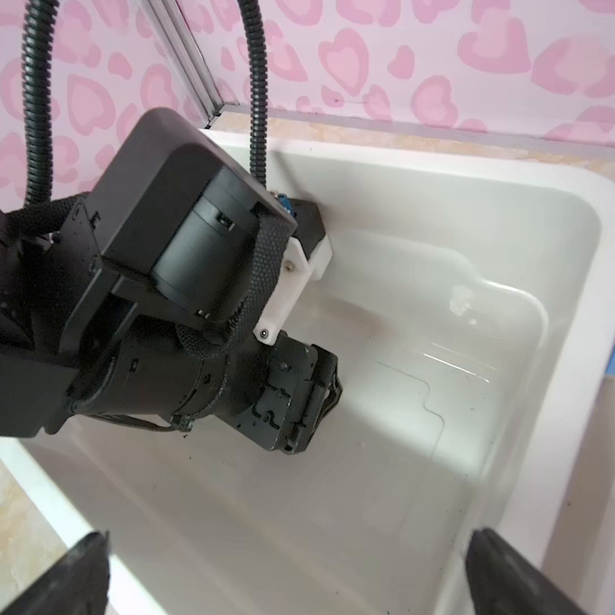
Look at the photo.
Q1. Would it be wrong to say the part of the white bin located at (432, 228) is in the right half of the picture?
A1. no

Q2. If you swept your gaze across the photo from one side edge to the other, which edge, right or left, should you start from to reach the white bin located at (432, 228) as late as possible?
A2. left

